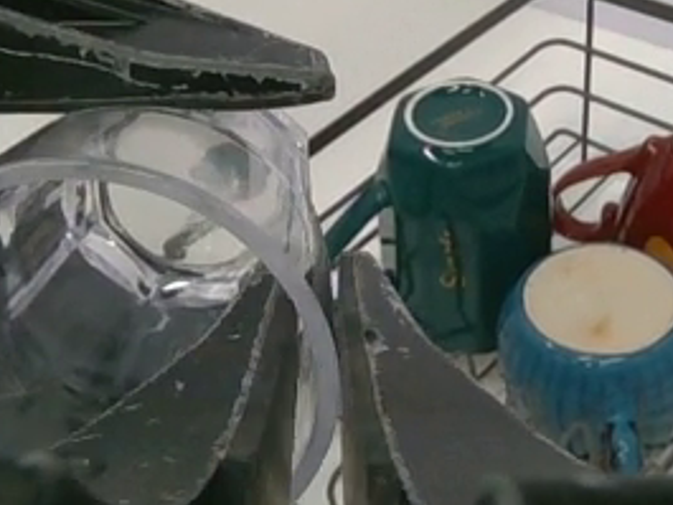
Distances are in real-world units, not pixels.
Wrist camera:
Q: Distance of the spot at 430,465 relative to the spot at 651,412?
A: 0.34 m
Q: Work out how much farther the spot at 671,196 lies from the camera than the spot at 430,465 does.
A: 0.36 m
Q: In this picture, how far from the camera is the spot at 321,158?
A: 0.63 m
Q: How much more depth does the spot at 651,412 have than the spot at 458,440?
A: 0.31 m
Q: the depth at the spot at 445,49?
A: 0.51 m
Q: What is the depth value of the spot at 85,26?
A: 0.16 m
